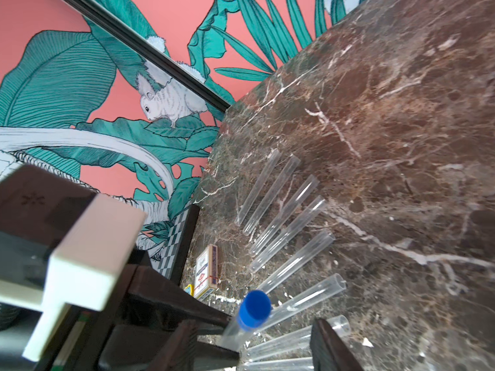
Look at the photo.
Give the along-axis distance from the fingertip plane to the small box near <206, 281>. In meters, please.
The small box near <206, 281>: 0.237 m.
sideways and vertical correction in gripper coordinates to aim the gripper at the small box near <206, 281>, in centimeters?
Move 8.3 cm to the left and 21.5 cm down.
